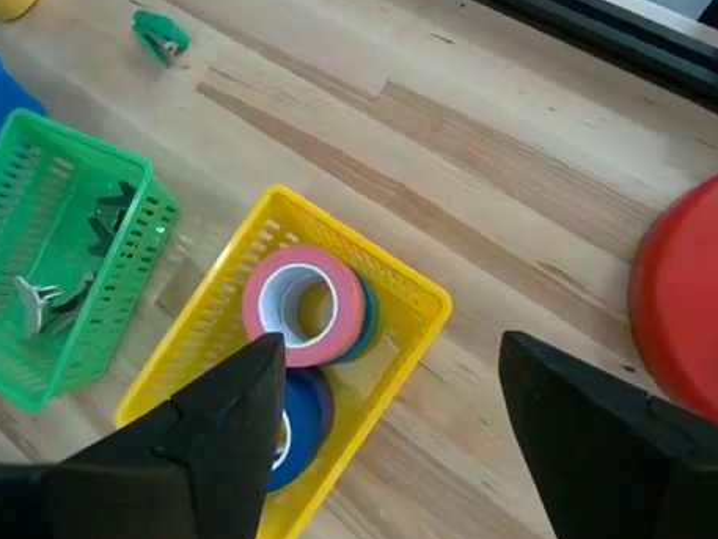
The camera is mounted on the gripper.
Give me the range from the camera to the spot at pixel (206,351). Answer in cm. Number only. 29.4
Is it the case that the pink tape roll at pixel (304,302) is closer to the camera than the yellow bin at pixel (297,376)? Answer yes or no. no
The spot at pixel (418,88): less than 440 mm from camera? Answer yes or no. yes
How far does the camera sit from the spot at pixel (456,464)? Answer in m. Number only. 0.279
